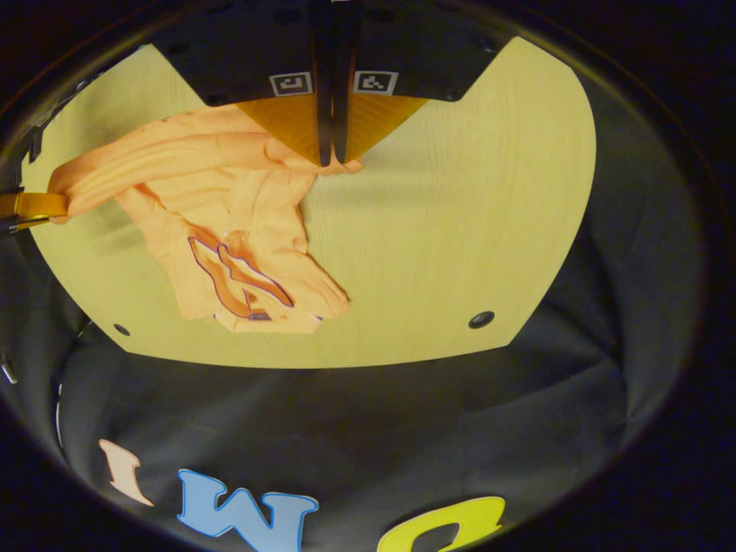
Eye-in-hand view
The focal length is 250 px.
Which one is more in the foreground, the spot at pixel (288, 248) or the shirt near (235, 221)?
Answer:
The shirt near (235, 221)
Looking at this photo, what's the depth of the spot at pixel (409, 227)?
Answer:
29.8 cm
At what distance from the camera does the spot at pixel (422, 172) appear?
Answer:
24.8 cm
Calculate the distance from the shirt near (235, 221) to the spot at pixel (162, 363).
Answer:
61.9 cm
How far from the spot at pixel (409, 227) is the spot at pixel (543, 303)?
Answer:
68.7 cm
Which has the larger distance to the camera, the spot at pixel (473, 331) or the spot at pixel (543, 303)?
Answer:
The spot at pixel (543, 303)
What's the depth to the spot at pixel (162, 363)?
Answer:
48.5 cm
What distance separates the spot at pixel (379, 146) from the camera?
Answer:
22.2 cm
